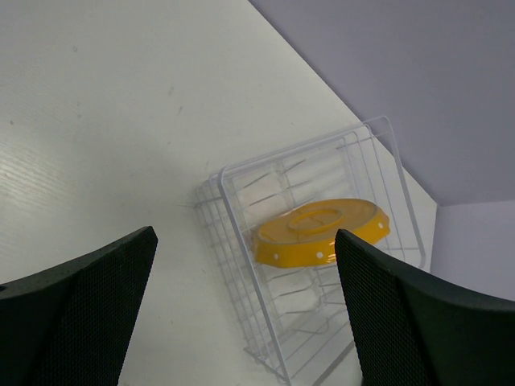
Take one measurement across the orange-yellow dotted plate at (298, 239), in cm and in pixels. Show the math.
Physical span: about 17.9 cm
Opposite edges: (253, 246), (389, 219)
Apparent span = sqrt((389 - 253)^2 + (246 - 219)^2) = 139 px
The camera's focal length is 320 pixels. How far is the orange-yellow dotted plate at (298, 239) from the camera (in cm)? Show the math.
Depth = focal length * physical span / apparent span = 320 * 17.9 / 139 = 41.2 cm
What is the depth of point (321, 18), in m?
0.54
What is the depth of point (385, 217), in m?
0.40
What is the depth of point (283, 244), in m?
0.38
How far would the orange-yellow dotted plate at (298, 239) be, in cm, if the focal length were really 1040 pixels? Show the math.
Depth = focal length * physical span / apparent span = 1040 * 17.9 / 139 = 133.9 cm
